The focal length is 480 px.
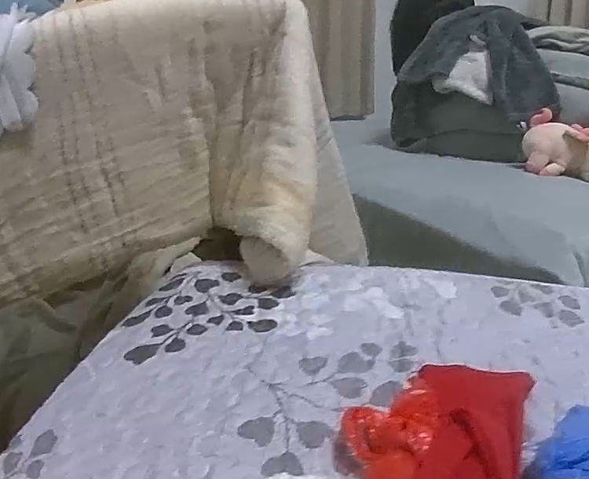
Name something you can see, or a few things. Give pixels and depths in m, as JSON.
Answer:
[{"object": "pink toy", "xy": [574, 150], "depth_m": 1.119}, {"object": "bed", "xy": [566, 217], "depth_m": 0.766}]

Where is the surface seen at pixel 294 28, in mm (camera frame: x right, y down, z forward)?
(-11, -223, 474)

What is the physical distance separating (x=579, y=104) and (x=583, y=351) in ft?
4.028

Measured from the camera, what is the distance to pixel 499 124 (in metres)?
1.325

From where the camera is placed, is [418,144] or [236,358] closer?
[236,358]

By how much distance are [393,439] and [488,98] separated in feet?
4.377

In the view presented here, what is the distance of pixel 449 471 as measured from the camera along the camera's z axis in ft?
0.569

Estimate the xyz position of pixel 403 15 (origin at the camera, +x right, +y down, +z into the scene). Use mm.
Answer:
(559, -1393, 2662)

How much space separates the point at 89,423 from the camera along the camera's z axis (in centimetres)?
28.7

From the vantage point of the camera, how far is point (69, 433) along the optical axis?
0.917 ft

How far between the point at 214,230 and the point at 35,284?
209 mm

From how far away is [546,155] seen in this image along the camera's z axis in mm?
1155

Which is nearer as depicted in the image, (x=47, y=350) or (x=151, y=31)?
(x=151, y=31)

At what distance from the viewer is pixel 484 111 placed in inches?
53.32

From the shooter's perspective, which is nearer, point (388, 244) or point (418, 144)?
point (388, 244)

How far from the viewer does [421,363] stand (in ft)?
1.050

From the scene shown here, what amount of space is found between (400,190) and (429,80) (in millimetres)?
607

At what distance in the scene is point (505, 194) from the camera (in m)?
0.906
